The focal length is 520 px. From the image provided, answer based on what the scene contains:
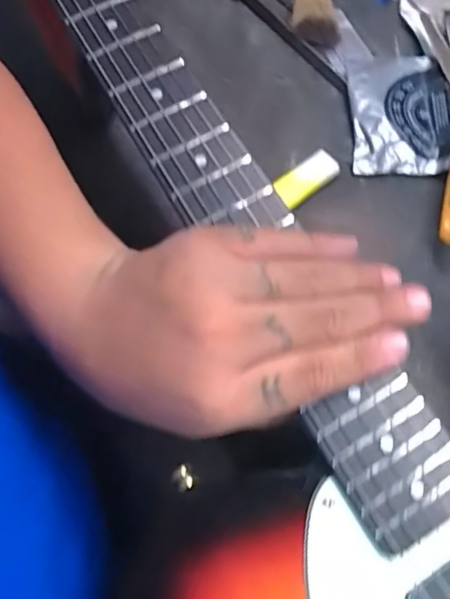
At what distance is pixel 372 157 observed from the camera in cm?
37.9

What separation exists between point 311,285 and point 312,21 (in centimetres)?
28.2

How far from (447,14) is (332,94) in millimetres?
117

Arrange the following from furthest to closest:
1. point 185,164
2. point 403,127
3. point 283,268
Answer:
point 403,127
point 185,164
point 283,268

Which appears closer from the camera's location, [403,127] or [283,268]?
[283,268]

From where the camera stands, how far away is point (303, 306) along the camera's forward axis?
0.24 meters

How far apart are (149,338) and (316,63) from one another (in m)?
0.30

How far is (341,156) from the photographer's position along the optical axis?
1.262 ft

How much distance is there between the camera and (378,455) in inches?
8.97

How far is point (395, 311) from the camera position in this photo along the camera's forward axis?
9.38 inches

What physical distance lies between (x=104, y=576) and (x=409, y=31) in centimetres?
47.1

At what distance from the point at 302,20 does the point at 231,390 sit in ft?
1.11

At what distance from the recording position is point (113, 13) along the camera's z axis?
0.33 meters

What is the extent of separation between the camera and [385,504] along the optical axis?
8.71 inches

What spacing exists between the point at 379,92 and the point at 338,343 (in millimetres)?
255

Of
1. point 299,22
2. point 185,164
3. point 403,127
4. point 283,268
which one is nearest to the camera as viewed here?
point 283,268

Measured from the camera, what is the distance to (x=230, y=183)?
0.922ft

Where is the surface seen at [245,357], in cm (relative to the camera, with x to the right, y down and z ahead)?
(1.1, 2.5, 22.3)

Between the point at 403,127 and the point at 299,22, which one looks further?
the point at 299,22

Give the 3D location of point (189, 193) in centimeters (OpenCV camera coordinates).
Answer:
(-1.4, -5.5, 28.4)

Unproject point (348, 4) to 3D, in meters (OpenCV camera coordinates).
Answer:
(0.110, -0.251, 0.444)

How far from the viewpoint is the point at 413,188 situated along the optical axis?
0.37 meters
